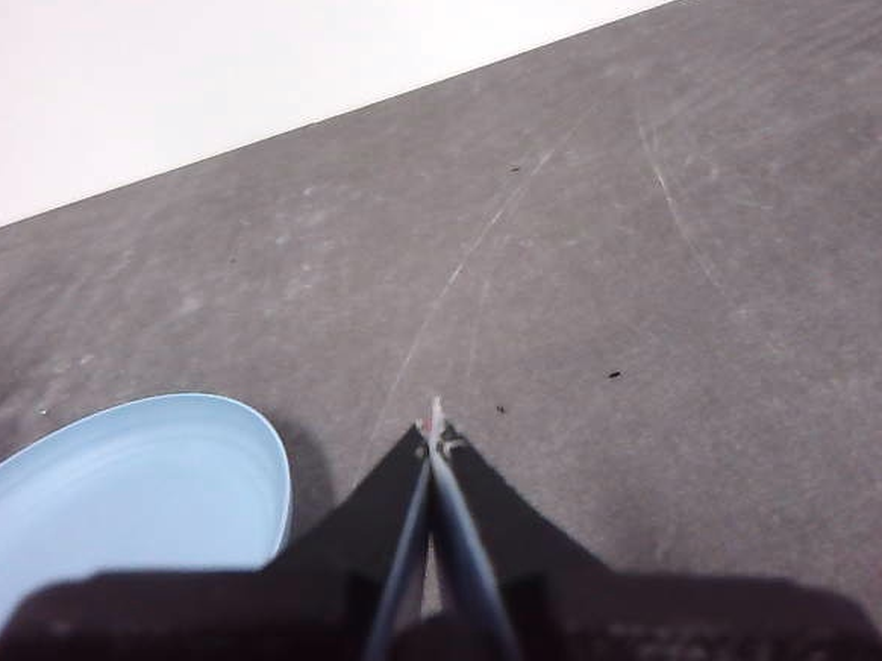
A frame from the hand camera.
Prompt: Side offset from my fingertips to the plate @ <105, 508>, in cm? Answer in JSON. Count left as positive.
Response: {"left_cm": 15.3}

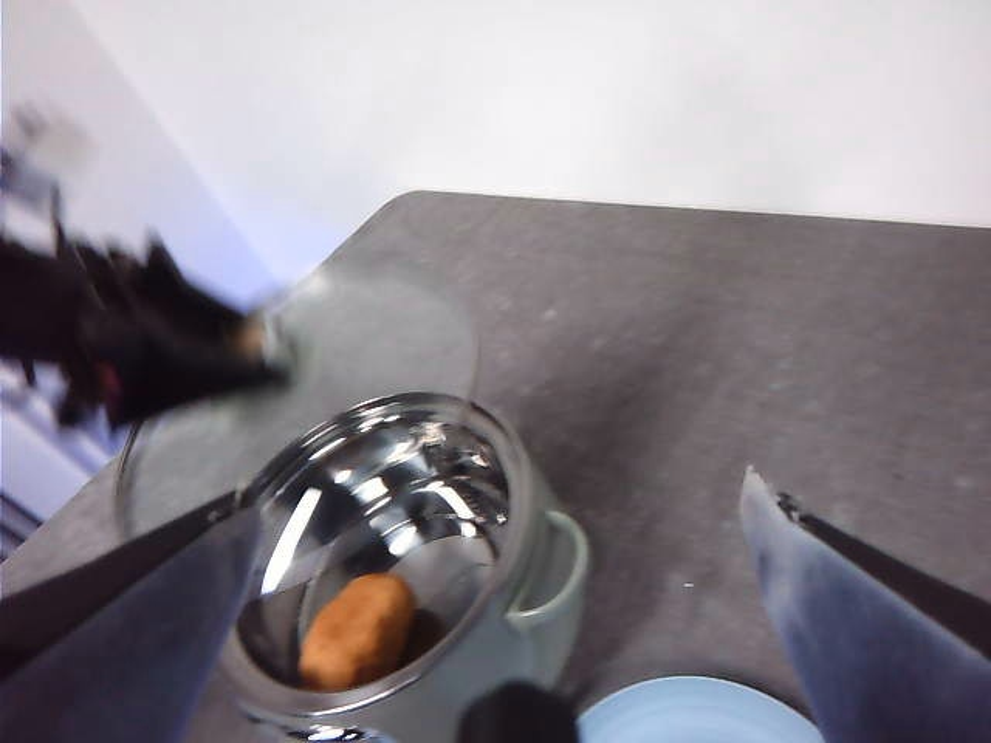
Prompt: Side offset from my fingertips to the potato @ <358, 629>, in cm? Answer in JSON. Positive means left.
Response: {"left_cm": 9.4}

